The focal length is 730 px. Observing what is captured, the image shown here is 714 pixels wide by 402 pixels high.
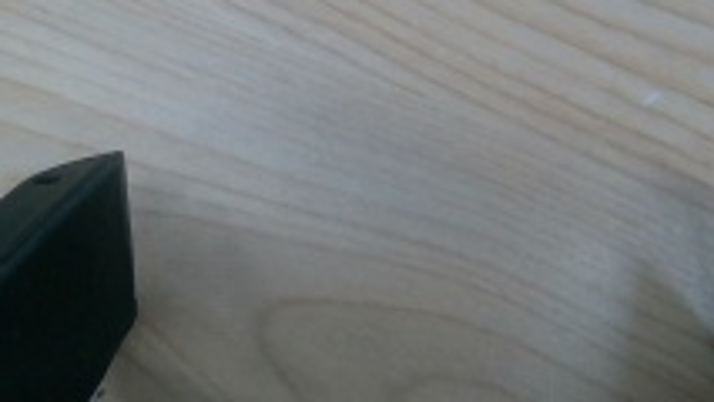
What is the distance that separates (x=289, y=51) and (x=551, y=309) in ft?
0.197

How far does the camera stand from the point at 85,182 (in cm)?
8.0

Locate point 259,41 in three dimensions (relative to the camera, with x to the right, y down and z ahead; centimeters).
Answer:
(-1.7, -2.8, 12.5)

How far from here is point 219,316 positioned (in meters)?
0.107

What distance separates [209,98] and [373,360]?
0.165 ft

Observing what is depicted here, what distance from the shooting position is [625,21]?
128mm

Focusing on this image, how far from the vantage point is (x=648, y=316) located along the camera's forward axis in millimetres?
107

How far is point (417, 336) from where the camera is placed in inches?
4.17

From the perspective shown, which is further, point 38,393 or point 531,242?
point 531,242

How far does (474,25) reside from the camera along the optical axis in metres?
0.127

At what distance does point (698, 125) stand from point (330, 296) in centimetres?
6.7

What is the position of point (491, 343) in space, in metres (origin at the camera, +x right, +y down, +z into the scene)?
(0.019, 0.020, 0.106)

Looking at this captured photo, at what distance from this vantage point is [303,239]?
0.367ft

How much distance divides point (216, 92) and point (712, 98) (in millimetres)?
83

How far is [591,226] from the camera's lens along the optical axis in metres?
0.113

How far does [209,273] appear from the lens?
10.9cm

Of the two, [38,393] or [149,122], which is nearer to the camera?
[38,393]

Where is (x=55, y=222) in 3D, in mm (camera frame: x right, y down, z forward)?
(-30, 2, 72)

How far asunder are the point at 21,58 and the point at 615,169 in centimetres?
10.1

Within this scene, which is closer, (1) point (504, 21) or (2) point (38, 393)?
(2) point (38, 393)

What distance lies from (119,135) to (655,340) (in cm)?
8.8
